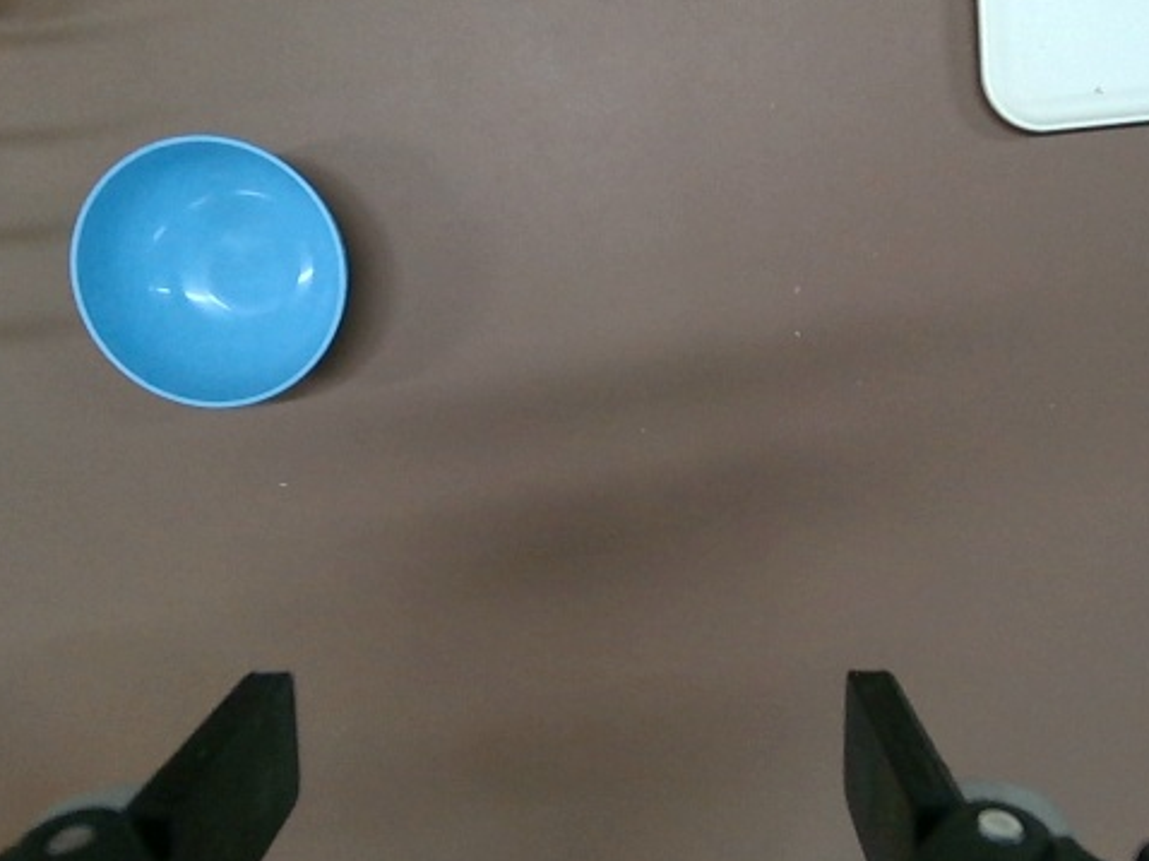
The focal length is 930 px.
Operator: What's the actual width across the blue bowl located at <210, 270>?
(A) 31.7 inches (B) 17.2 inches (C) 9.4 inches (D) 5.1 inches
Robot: D
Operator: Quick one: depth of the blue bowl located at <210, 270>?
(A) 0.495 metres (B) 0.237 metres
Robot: A
